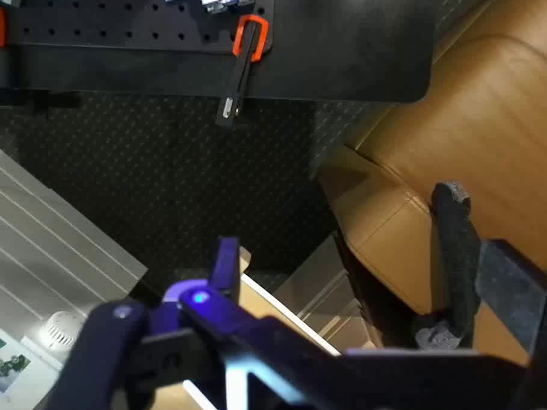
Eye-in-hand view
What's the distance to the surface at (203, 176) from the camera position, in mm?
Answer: Approximately 1226 mm
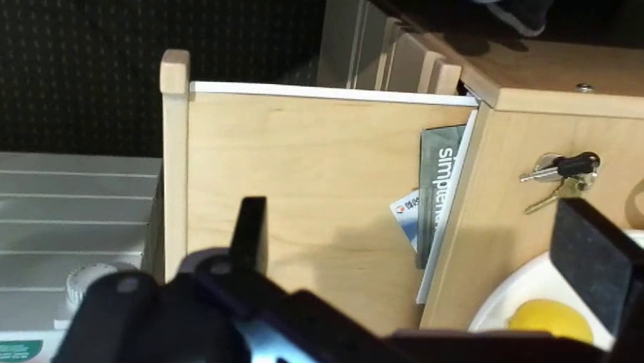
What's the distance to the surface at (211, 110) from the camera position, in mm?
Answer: Approximately 418 mm
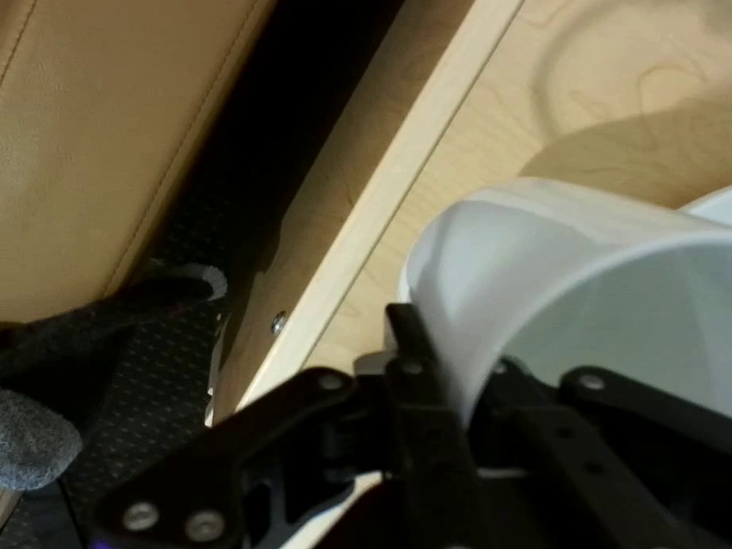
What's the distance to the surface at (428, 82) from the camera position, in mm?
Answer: Approximately 268 mm
